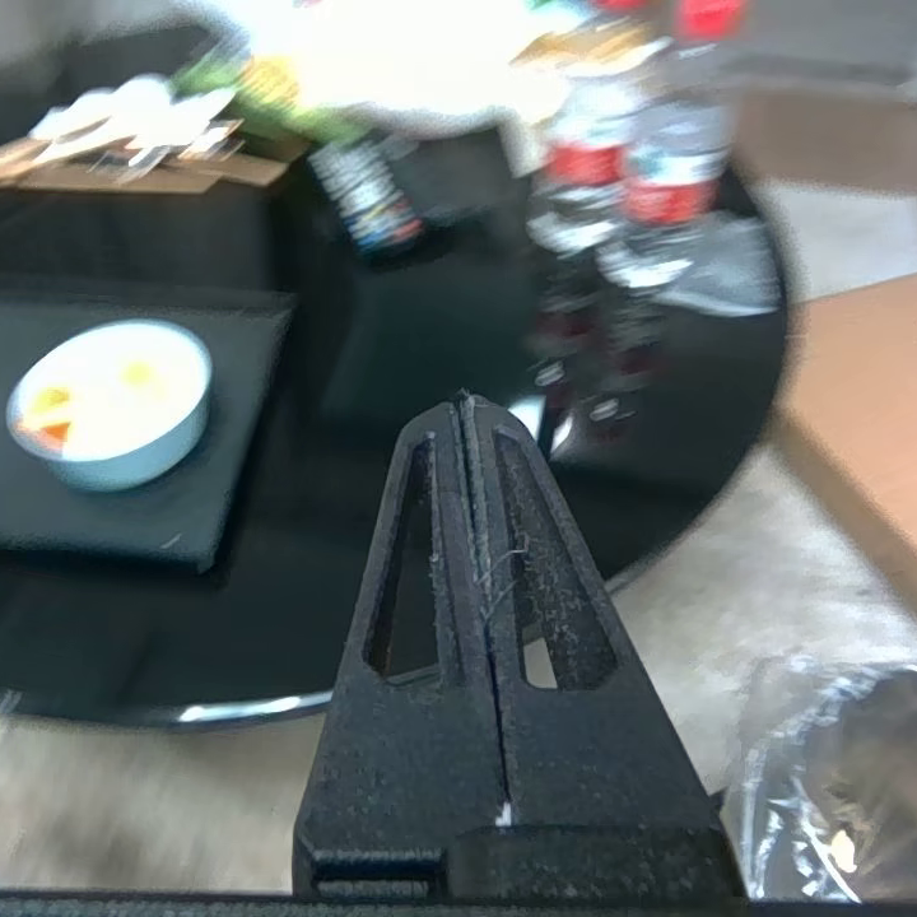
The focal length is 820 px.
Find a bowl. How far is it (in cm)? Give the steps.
Pixel: (107, 403)
Edges: (51, 469), (188, 331)
Apparent size = sqrt((188 - 51)**2 + (469 - 331)**2) = 194 px
Real size ~ 13.2 cm
Distance = focal length * real size / apparent size = 820 * 13.2 / 194 = 55.8 cm
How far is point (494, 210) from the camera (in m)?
0.760
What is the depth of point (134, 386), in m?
0.572
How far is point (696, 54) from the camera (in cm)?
54.9
